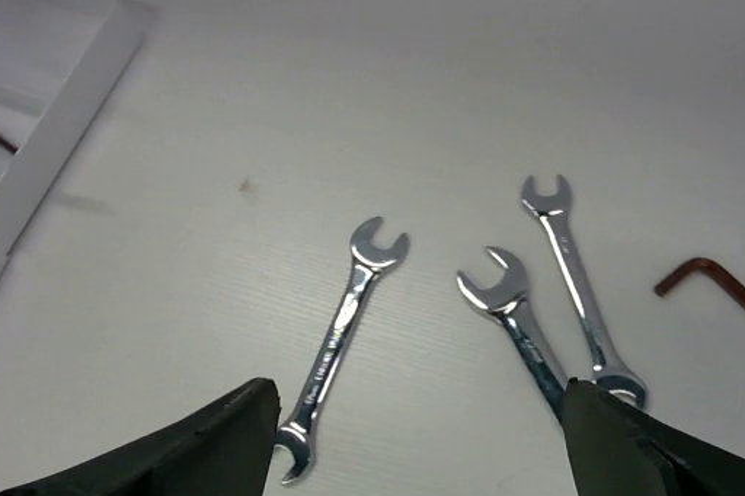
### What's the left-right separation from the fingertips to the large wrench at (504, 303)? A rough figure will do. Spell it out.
Right: five centimetres

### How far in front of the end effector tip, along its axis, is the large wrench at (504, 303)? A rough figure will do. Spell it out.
Sixteen centimetres

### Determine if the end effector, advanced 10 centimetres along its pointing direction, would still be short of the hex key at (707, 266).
Yes

